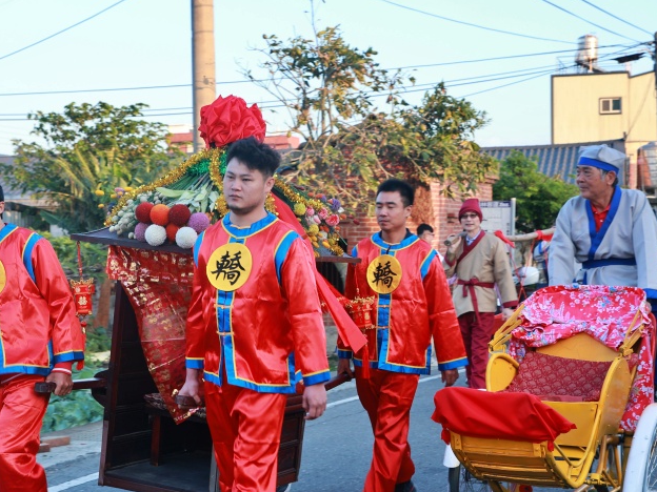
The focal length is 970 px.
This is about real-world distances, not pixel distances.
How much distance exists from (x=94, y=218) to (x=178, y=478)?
45.9 ft

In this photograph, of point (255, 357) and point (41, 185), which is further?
point (41, 185)

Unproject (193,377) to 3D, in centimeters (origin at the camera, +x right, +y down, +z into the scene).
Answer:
(-61, 60, 437)

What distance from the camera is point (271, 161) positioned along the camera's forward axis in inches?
168

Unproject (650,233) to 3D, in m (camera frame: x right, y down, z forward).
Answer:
(1.74, -0.07, 5.18)

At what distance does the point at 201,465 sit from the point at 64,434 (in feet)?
10.5

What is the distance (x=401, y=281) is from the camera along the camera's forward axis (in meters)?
5.43

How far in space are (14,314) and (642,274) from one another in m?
3.22

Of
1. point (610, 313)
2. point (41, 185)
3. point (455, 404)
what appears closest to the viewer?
point (455, 404)

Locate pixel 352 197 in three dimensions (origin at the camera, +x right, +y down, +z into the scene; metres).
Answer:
(0.36, -0.75, 14.73)

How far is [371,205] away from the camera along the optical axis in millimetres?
15354

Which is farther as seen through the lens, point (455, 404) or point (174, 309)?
point (174, 309)

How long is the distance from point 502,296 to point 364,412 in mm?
1820

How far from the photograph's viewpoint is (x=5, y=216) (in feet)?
68.5

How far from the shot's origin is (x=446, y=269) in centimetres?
867

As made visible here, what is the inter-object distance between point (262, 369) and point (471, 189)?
13.2 m

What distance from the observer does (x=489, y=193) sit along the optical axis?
69.1 ft

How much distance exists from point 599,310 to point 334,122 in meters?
9.78

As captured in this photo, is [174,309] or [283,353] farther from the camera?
[174,309]

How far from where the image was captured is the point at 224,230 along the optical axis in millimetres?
4336

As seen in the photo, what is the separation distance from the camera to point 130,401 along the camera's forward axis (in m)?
5.20

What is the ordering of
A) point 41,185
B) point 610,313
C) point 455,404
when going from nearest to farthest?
point 455,404 → point 610,313 → point 41,185

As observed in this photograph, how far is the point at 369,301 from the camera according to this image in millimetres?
5508
